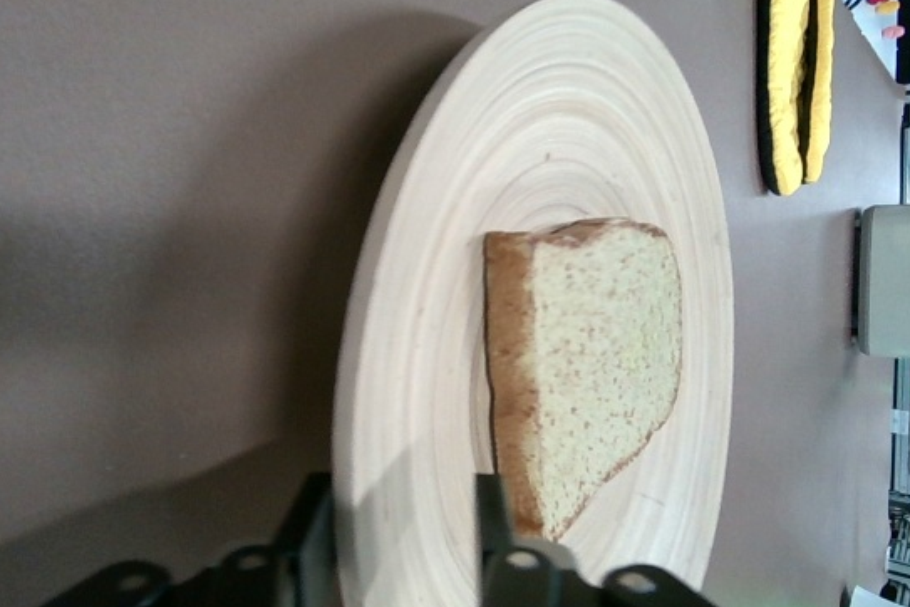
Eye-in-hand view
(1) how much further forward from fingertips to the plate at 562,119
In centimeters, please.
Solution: 10.0 cm forward.
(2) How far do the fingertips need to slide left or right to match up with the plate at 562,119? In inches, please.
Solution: Best guess: 2.2 in right.
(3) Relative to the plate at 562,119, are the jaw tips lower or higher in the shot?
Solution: In the shot, the jaw tips appear lower than the plate at 562,119.
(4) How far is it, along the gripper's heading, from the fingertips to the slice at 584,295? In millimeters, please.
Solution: The slice at 584,295: 95 mm.
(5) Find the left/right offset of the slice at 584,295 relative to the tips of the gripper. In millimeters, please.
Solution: It comes to 64 mm right.
